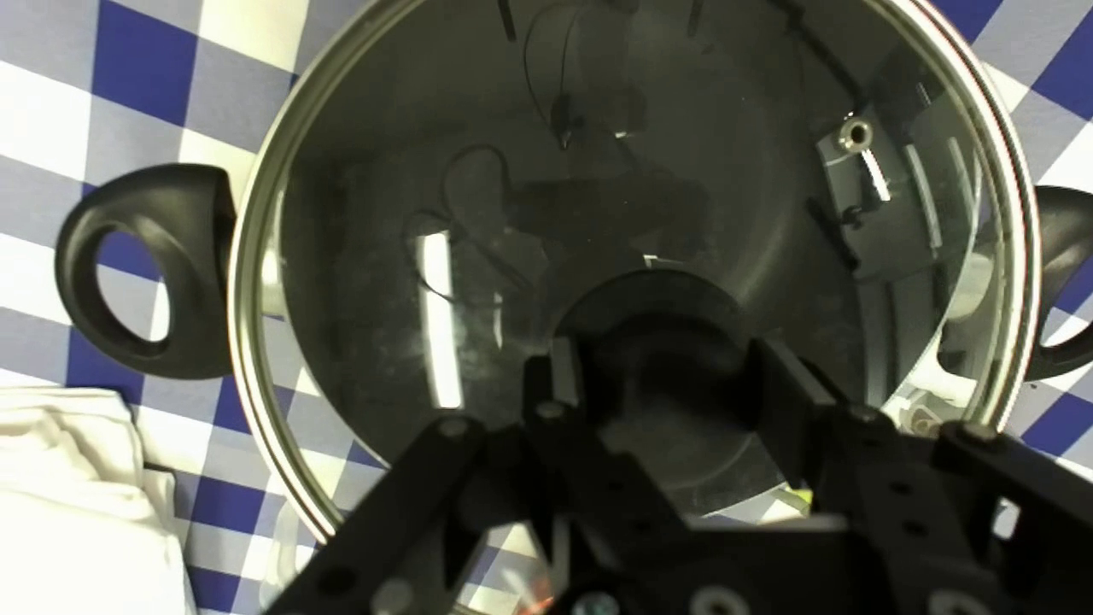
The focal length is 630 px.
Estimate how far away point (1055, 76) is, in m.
0.301
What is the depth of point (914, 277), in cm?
19.7
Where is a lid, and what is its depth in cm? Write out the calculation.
Pixel: (756, 143)
Edge pixels: (231, 289), (1018, 157)
Apparent size = sqrt((1018 - 231)^2 + (289 - 157)^2) = 798 px
Actual size: about 23.3 cm
Depth = focal length * actual size / apparent size = 630 * 23.3 / 798 = 18.4 cm
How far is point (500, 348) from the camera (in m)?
0.198
